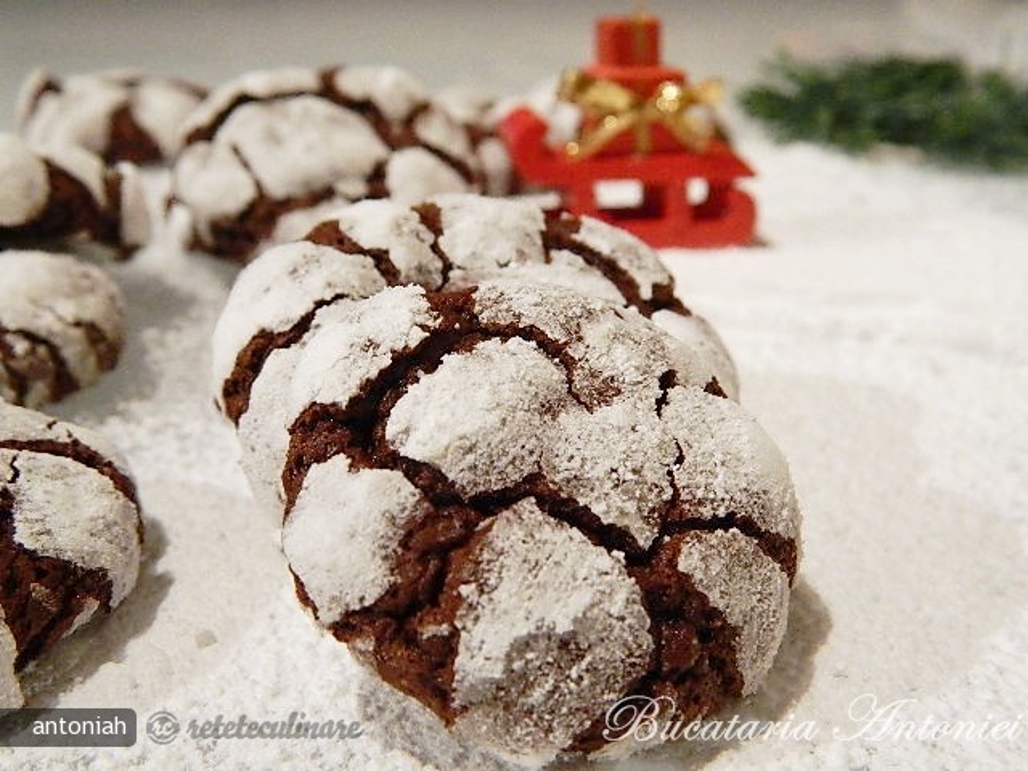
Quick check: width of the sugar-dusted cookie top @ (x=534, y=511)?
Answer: about 5.2 centimetres
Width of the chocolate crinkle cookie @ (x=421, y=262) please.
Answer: about 4.9 centimetres
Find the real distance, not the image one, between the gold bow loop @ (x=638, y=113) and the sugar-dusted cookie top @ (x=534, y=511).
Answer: about 12.0 centimetres
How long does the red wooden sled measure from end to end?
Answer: about 4.2 centimetres
